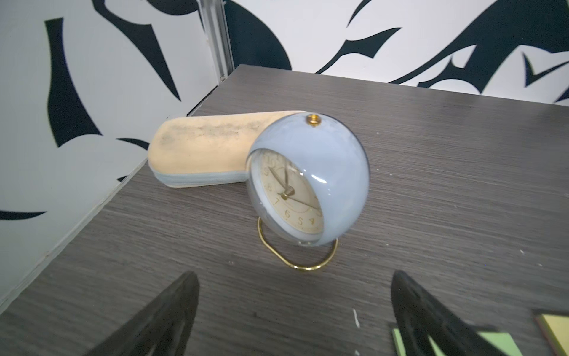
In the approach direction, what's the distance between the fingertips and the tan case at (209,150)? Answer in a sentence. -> Along the tool axis, the tan case at (209,150) sits beyond the tool tip by 4.2 in.
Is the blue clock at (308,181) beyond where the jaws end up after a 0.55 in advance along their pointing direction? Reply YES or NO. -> YES
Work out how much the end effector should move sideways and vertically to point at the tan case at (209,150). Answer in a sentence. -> Lining up the fingers on the tan case at (209,150) means moving them 2.9 in left and 0.9 in up.
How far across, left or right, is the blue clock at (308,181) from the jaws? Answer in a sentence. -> Centering the tool tip on the blue clock at (308,181) calls for a sideways translation of 0.4 in right.
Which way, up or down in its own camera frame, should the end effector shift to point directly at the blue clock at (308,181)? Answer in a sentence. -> To aim directly at the blue clock at (308,181), the end effector must shift, in its own camera frame, up.
